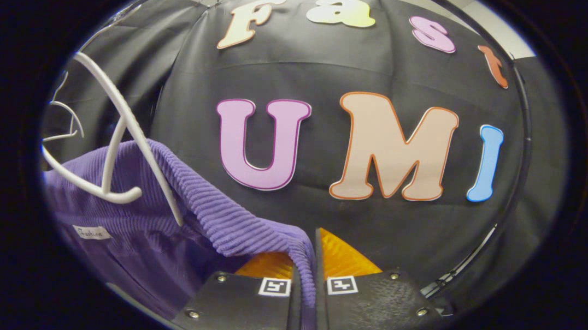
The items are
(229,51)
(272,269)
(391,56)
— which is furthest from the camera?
(229,51)

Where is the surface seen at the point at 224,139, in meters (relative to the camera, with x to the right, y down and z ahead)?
(-0.210, -0.083, 0.490)

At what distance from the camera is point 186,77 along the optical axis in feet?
1.635

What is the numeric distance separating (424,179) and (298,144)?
1.183 feet

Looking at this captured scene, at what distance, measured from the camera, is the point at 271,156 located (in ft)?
1.509

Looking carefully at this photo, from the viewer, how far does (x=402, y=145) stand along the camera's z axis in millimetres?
365

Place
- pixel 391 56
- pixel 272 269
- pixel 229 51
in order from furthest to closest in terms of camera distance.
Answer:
pixel 229 51 > pixel 391 56 > pixel 272 269

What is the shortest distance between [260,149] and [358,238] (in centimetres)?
38.9

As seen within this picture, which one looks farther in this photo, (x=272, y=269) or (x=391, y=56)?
(x=391, y=56)

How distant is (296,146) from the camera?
1.431ft

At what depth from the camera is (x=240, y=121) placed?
1.542 feet

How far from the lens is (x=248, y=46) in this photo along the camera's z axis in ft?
1.454

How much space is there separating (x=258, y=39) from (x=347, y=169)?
1.831ft

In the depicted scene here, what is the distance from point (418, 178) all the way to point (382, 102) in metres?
0.243

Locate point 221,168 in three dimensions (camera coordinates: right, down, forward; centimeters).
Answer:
(-21.9, 1.5, 49.6)

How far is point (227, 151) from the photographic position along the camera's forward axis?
1.604 feet

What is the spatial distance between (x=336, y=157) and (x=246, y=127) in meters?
0.265

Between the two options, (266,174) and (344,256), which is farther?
(266,174)

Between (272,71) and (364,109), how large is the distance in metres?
0.283

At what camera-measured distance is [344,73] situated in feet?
1.251

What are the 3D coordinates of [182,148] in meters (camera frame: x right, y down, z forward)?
(-0.380, -0.061, 0.504)

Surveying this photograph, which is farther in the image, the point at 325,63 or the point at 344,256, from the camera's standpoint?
the point at 325,63

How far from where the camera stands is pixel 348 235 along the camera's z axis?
428mm
